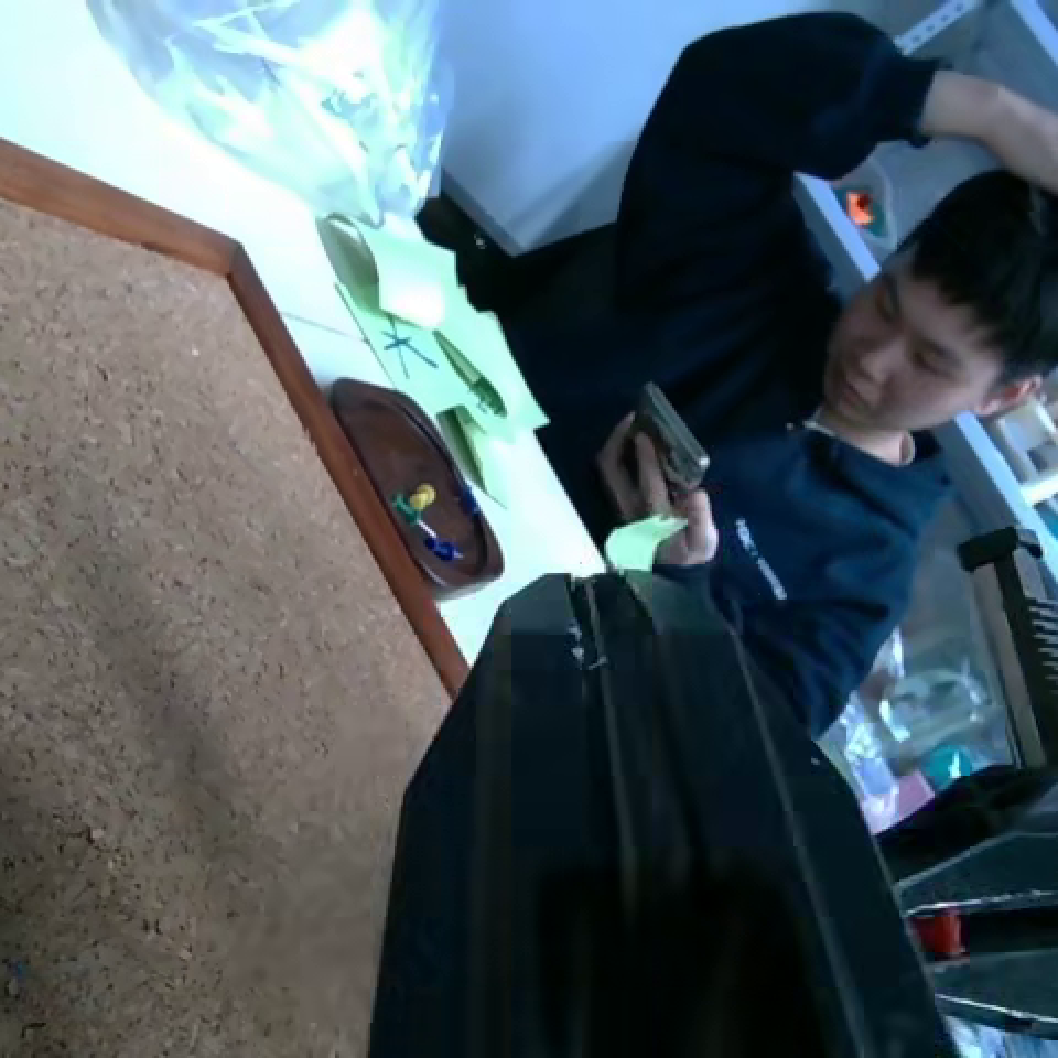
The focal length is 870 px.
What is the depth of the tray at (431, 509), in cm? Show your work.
Physical size: about 9.5 cm
Opposite edges: (365, 382), (473, 589)
Size in the image = sqrt((473 - 365)^2 + (589 - 382)^2) = 233 px
Distance = focal length * physical size / size in the image = 870 * 9.5 / 233 = 35.5 cm
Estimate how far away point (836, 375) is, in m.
0.760
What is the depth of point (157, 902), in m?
0.141
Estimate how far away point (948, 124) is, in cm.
65.0
